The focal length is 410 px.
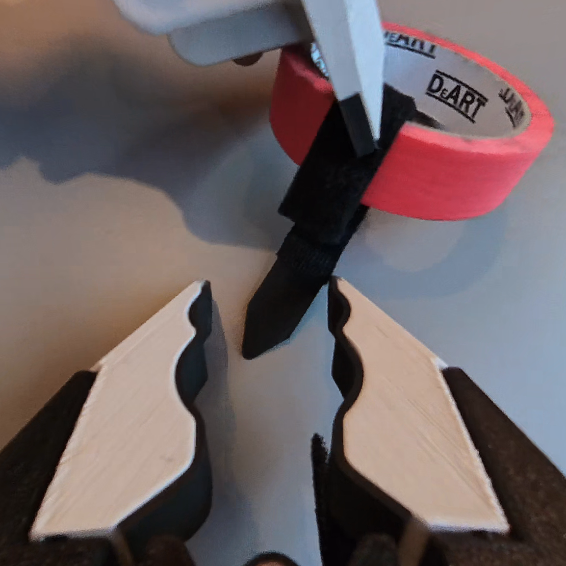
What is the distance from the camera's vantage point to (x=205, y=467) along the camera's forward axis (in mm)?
71

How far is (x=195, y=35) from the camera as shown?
0.459 ft

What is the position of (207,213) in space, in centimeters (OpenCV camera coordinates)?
(-3.1, -2.7, 17.3)

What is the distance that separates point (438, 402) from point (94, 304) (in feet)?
0.418

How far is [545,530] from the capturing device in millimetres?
58

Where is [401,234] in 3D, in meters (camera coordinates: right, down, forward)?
(0.050, -0.019, 0.180)

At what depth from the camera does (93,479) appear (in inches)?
2.57

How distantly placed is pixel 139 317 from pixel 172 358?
6.8 centimetres

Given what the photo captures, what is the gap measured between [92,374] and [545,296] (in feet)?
0.586

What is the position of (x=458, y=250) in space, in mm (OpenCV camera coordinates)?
(75, -13, 181)

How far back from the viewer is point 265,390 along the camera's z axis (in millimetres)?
152

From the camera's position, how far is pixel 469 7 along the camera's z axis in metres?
0.225

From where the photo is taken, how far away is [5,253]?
0.158m

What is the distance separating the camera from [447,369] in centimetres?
9.2

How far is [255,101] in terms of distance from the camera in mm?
193
